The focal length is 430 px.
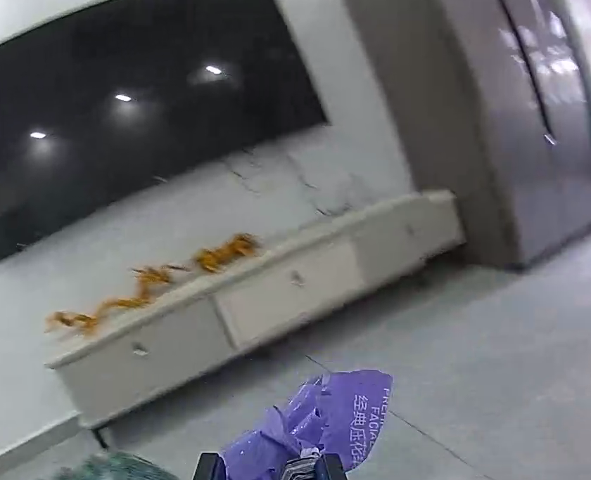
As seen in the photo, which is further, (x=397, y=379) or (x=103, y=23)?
(x=103, y=23)

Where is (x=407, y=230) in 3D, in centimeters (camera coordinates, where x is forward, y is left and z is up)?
(184.7, -48.0, 5.7)

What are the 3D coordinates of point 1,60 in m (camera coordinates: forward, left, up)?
(1.372, 1.142, 0.835)

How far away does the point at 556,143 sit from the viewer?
1796 mm

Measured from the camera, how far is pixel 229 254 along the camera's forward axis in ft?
5.553

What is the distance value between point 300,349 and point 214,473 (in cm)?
165.0

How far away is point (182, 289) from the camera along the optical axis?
156.5cm

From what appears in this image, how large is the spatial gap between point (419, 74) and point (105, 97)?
132.7 cm

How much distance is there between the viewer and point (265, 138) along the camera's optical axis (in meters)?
1.835

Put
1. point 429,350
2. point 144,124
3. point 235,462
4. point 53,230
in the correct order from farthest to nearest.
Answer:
point 144,124 > point 53,230 > point 429,350 > point 235,462

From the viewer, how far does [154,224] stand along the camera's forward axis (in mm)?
1709

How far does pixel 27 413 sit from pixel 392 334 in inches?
61.83

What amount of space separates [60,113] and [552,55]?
2235 millimetres

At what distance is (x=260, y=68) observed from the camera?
1.805m

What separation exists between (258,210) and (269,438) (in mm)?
1785

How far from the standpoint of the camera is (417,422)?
1034mm

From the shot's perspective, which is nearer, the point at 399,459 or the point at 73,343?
the point at 399,459

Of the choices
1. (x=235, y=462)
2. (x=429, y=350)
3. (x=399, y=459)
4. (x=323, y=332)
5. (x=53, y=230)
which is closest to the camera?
(x=235, y=462)

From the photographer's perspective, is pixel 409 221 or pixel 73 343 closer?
pixel 73 343

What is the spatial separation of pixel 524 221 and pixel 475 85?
0.611 meters

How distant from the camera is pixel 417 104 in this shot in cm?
194.2

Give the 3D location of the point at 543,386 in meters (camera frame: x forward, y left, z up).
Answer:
(0.987, -0.681, -0.350)

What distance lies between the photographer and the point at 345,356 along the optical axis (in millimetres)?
1518
